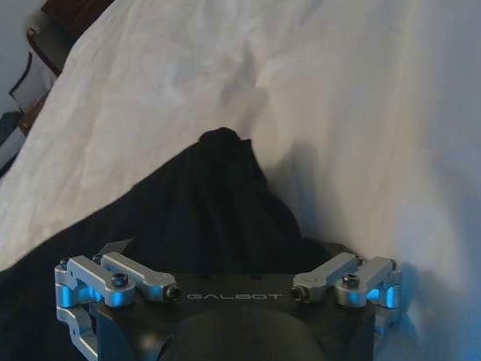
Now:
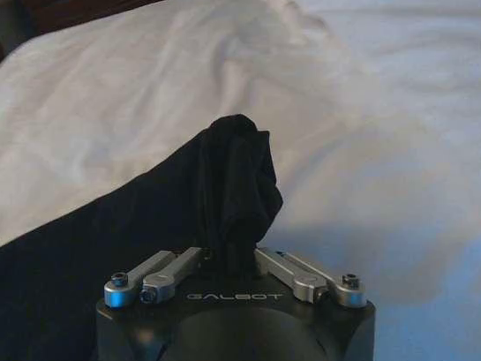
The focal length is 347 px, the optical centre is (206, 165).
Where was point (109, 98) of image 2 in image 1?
[172, 22]
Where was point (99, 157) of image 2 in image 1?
[188, 70]
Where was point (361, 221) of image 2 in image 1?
out of view
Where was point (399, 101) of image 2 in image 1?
out of view
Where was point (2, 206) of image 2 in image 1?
[114, 156]
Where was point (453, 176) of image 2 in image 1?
out of view
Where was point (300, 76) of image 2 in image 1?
out of view
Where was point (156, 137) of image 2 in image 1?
[242, 18]
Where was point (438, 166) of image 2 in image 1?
out of view
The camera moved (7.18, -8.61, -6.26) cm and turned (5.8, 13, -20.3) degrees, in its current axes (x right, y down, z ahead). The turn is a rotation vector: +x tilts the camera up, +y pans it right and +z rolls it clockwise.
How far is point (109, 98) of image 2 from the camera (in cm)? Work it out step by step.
In image 1: (172, 22)
Lens distortion: small
Corrected for the turn = (172, 22) rotated by (-5.8, -13, 20.3) degrees = (140, 41)
Parallax in y = 41 - 98 = -57 px
Pixels from centre = 41 - 165 = -124 px
Depth = (focal length * move down - pixels from centre * move ahead) / parallax = (347 * (-8.61) - (-124) * (-6.26)) / (-57) = (-2987.67 - 776.24) / (-57) = -3763.91 / (-57) = 66.0 cm
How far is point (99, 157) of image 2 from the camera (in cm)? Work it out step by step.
In image 1: (188, 70)
Lens distortion: small
Corrected for the turn = (188, 70) rotated by (-5.8, -13, 20.3) degrees = (138, 90)
Parallax in y = 90 - 157 = -67 px
Pixels from centre = 90 - 165 = -75 px
Depth = (focal length * move down - pixels from centre * move ahead) / parallax = (347 * (-8.61) - (-75) * (-6.26)) / (-67) = (-2987.67 - 469.5) / (-67) = -3457.17 / (-67) = 51.6 cm
